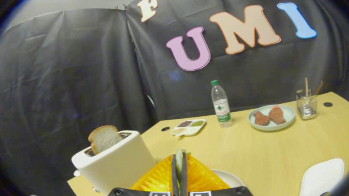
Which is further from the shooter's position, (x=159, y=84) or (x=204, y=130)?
(x=159, y=84)

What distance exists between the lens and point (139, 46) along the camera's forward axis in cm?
103.3

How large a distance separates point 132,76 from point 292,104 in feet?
3.613

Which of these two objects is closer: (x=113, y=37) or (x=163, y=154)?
(x=163, y=154)

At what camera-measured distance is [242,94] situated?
0.754 m

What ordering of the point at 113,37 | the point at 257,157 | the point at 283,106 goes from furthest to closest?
1. the point at 113,37
2. the point at 283,106
3. the point at 257,157

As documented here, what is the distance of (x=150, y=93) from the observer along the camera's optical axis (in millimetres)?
1083

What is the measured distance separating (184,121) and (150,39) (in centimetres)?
79.8

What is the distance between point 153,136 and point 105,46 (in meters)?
0.846

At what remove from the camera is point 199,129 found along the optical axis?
23.40 inches

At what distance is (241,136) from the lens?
0.430 meters

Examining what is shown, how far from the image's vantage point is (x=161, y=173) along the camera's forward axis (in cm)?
9.5

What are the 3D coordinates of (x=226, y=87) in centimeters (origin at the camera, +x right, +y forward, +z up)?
(32.9, 80.6, 7.9)

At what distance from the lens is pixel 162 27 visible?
900 mm

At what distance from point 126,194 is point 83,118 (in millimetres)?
803

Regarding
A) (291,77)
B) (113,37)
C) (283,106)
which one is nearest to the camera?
(283,106)

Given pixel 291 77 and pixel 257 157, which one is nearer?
pixel 257 157

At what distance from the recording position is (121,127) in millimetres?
850

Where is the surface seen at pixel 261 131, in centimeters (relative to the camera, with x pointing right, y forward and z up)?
(32.6, 40.3, -14.2)

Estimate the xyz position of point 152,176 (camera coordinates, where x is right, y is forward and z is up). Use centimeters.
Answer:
(-1.9, 8.9, -7.3)

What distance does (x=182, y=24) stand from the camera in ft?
2.652

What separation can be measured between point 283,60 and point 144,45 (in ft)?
3.384

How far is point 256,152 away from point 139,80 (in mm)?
975
